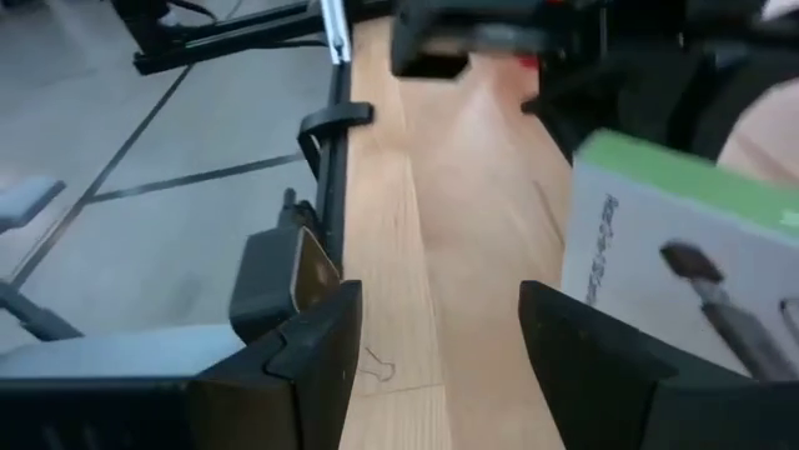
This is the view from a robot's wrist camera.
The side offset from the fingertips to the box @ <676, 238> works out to 2.4 inches right.
